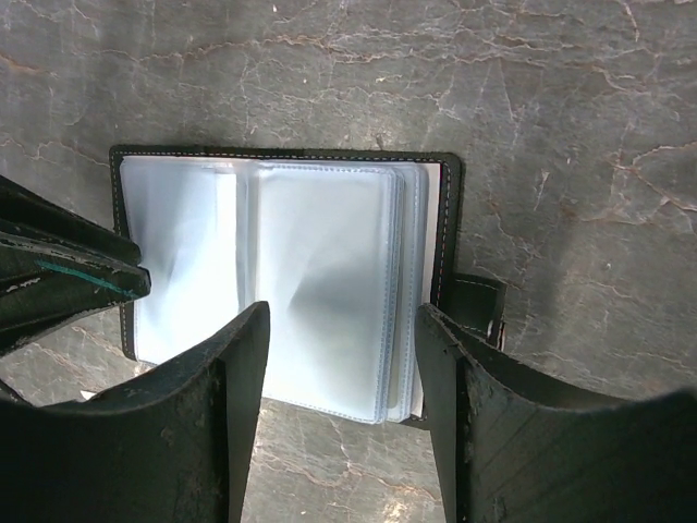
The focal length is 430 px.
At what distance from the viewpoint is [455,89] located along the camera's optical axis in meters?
0.143

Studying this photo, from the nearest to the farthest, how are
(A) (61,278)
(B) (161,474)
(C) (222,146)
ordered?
(B) (161,474), (A) (61,278), (C) (222,146)

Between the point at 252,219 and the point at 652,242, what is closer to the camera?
the point at 652,242

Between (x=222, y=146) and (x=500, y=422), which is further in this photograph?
(x=222, y=146)

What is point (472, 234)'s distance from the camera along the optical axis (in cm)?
15.0

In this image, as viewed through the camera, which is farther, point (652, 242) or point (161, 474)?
point (652, 242)

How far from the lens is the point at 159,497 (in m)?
0.066

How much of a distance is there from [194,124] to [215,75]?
0.073 feet

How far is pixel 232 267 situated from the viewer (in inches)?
6.88

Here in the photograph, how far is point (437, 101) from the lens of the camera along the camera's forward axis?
0.478ft

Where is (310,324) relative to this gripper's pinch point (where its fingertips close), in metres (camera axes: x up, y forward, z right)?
(-0.006, 0.016, -0.012)

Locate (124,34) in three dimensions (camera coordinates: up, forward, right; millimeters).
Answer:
(100, 184, -97)

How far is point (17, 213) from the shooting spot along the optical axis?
0.510ft

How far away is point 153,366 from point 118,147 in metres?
0.107

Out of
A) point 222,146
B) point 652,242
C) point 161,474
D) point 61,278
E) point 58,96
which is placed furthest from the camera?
point 58,96

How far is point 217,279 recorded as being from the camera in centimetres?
17.9

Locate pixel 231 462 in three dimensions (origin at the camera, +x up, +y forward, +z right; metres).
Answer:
(-0.047, 0.100, -0.027)

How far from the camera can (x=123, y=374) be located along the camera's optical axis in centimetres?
22.2

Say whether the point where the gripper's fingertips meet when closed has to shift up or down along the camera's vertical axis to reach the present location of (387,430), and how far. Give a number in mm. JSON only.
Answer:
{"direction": "down", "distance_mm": 51}

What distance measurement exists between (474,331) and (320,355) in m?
0.059

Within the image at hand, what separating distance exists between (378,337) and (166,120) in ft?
0.427

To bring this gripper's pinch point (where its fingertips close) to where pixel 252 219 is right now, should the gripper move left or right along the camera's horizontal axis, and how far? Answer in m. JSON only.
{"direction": "left", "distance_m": 0.035}

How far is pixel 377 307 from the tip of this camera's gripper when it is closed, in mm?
15

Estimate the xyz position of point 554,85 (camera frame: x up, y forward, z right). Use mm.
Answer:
(56, 133, 66)

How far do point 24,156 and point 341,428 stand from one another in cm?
21.1

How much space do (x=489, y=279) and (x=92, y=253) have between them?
147 mm

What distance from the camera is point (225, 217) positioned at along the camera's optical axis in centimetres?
17.2
